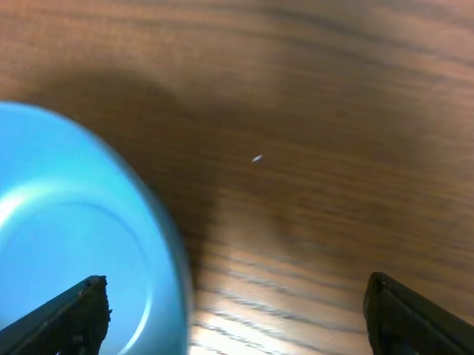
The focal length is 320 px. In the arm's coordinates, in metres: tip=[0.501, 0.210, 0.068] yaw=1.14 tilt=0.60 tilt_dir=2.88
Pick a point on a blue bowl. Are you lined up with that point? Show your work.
Blue bowl: at (37, 213)
Going straight down, the gripper lands at: (243, 259)
Offset right in the picture ≈ -0.120 m
Offset up in the picture ≈ 0.023 m
Picture right, in the arm's axes = (cos(yaw), sin(yaw)) = (cos(1.14), sin(1.14)) = (0.418, 0.909)
Picture up, in the arm's axes = (-sin(yaw), cos(yaw)) = (-0.909, 0.418)
Move = offset right × picture right + offset up × picture up = -0.120 × (0.418, 0.909) + 0.023 × (-0.909, 0.418) = (-0.071, -0.099) m
Target = tip + move = (0.501, 0.210) + (-0.071, -0.099) = (0.430, 0.111) m
Distance to move = √((-0.071)² + (-0.099)²) = 0.122 m
Lined up (within 0.02 m)? 0.122 ≥ 0.02, so no
